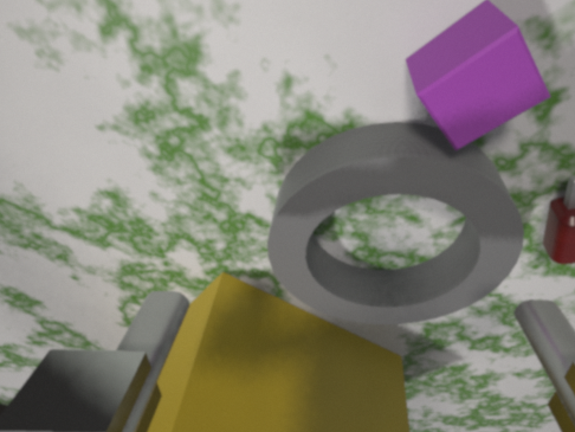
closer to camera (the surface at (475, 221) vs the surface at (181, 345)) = The surface at (475, 221)
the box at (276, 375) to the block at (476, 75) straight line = 173 millimetres
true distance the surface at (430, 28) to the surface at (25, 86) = 152 millimetres
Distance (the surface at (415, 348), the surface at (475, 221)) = 154 millimetres
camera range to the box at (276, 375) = 200 millimetres
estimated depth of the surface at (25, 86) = 151 millimetres
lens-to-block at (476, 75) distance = 93 millimetres
